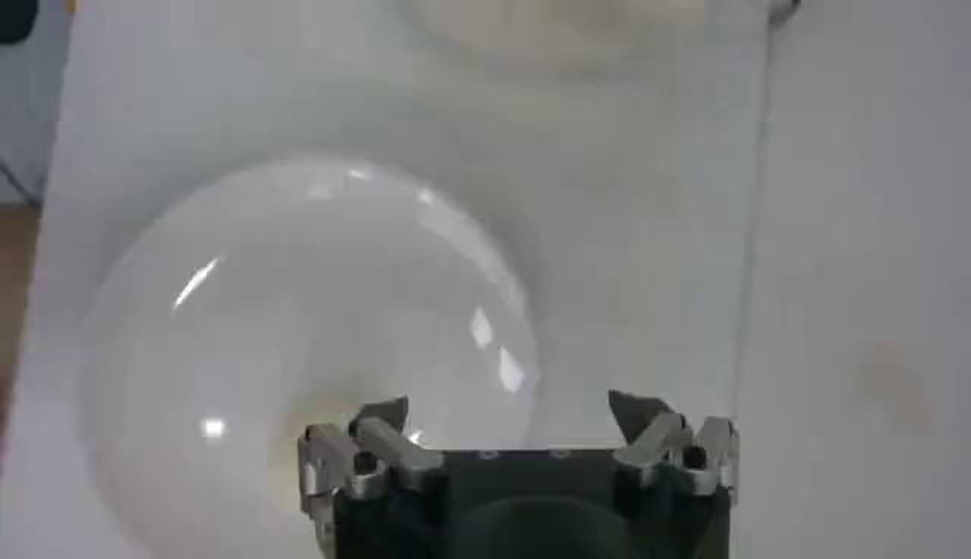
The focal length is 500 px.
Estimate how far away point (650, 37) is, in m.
0.471
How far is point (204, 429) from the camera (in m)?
0.342
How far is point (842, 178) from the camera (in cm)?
43.0
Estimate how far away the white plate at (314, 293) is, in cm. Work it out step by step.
Actual size ≈ 30.5 cm
Edges: (90, 464), (492, 244)
Apparent size = √((492 − 90)² + (464 − 244)²) = 458 px
Distance = focal length × actual size / apparent size = 500 × 30.5 / 458 = 33.3 cm
